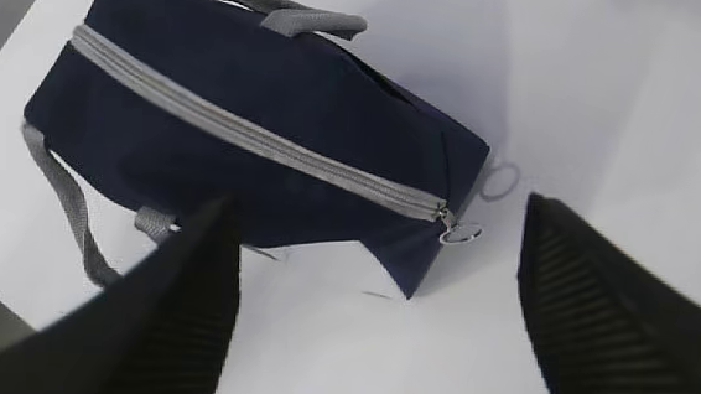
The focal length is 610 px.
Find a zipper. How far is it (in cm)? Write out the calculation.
Location: (414, 203)
Edges: (71, 42), (456, 230)
Apparent size = √((456 − 71)² + (230 − 42)²) = 428 px
Physical size ≈ 25.9 cm
Distance from the camera = focal length × physical size ÷ apparent size = 610 × 25.9 ÷ 428 = 36.9 cm
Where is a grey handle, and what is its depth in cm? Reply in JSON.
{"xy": [290, 17], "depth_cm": 31.3}
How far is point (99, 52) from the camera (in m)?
0.35
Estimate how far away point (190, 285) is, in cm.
9.3
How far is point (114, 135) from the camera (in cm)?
32.1
